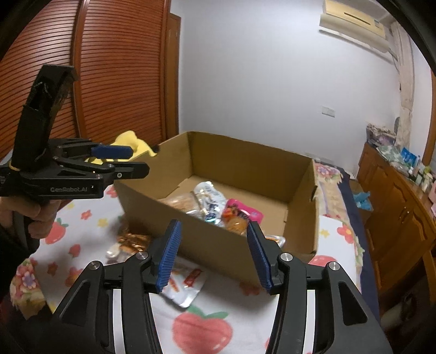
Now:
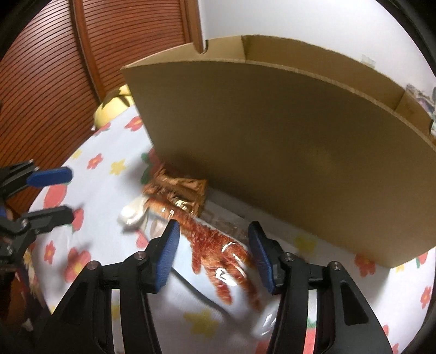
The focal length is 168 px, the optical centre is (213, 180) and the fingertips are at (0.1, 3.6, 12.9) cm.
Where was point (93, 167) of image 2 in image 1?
[85, 218]
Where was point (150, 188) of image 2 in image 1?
[121, 238]
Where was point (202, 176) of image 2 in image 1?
[149, 234]
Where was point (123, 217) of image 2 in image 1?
[108, 254]
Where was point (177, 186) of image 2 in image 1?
[135, 238]
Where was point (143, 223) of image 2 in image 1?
[118, 258]
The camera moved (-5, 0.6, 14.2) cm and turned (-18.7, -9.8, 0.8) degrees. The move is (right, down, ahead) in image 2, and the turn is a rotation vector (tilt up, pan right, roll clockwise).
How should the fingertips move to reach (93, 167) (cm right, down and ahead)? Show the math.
Match in image 1: (85, 218)
Lens distortion: too large to triangulate
Estimated depth ≈ 21.4 cm
Right of the camera ≈ -18.9 cm
Down from the camera ≈ -2.0 cm
From the fingertips = (right, down, depth) − fingertips = (-18.9, -2.0, 21.4) − (0.1, 3.6, 12.9) = (-19.0, -5.6, 8.5) cm
Is that point where the fingertips would close? no
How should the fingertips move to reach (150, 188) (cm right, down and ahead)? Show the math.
Match in image 1: (121, 238)
Lens distortion: too large to triangulate
Estimated depth ≈ 15.2 cm
Right of the camera ≈ -6.1 cm
Down from the camera ≈ 0.8 cm
From the fingertips = (right, down, depth) − fingertips = (-6.1, 0.8, 15.2) − (0.1, 3.6, 12.9) = (-6.2, -2.8, 2.3) cm
Is that point where the fingertips would close? no
